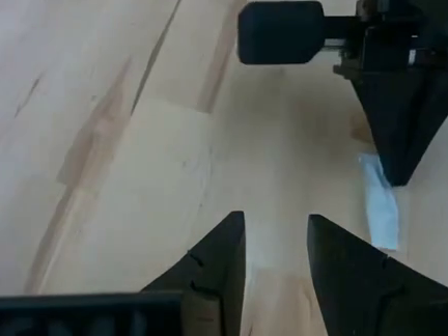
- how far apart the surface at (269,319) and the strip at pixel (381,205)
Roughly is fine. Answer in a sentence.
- Measured point to point, the surface at (269,319) and the strip at pixel (381,205) are 9 centimetres apart.
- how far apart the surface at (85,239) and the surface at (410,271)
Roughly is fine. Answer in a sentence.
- Measured point to point, the surface at (85,239) and the surface at (410,271) are 15 centimetres apart.
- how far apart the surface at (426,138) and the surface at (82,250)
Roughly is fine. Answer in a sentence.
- Measured point to point, the surface at (426,138) and the surface at (82,250) are 19 centimetres apart.
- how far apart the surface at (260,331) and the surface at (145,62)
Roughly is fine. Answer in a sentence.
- Measured point to point, the surface at (260,331) and the surface at (145,62) are 17 centimetres apart.
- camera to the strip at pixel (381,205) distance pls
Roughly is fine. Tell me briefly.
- The strip at pixel (381,205) sits 19 centimetres from the camera.
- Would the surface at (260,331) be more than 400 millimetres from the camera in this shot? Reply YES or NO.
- NO
